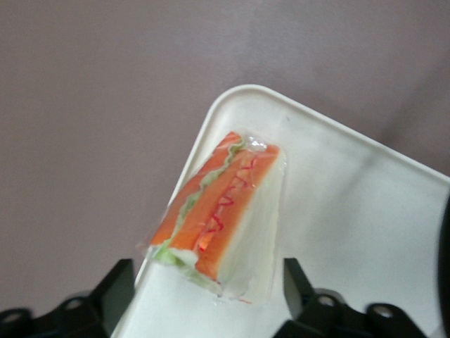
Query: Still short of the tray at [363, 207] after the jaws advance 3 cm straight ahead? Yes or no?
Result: yes
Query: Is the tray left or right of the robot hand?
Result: right
